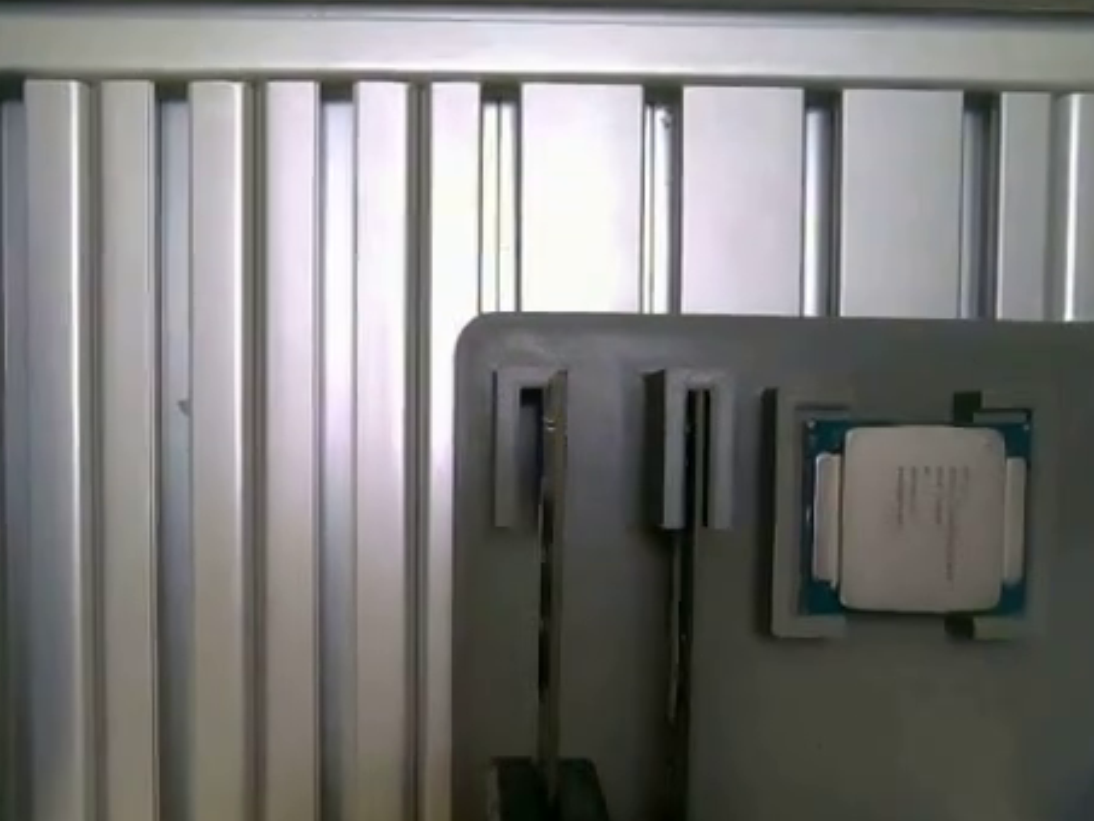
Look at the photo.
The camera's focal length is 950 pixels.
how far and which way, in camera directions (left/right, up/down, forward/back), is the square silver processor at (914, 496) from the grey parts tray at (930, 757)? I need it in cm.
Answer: left 1.2 centimeters, up 6.3 centimeters, back 1.6 centimeters
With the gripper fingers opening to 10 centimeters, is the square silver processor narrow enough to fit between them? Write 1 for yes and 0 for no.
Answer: 1
